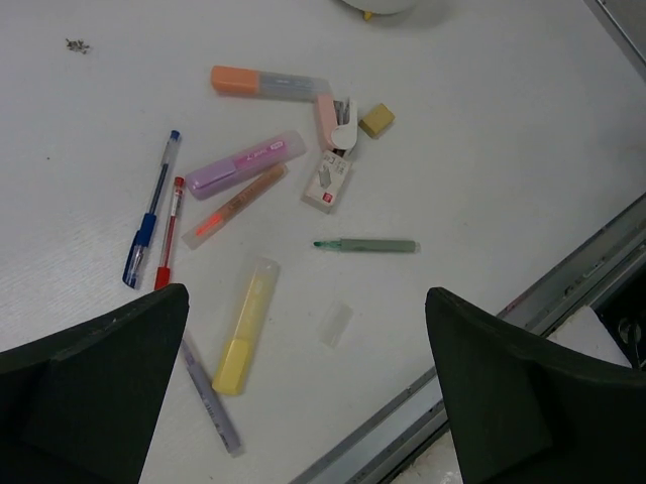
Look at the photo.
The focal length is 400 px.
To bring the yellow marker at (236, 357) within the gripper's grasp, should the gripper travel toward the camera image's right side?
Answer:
no
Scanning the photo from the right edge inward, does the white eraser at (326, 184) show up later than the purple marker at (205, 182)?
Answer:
no
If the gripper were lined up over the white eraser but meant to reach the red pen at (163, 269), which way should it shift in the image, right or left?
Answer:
left
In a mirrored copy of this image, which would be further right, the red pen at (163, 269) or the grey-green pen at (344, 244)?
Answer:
the red pen
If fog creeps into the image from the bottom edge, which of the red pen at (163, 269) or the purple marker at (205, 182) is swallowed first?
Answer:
the red pen
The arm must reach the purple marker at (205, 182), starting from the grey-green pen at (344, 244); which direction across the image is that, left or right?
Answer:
left
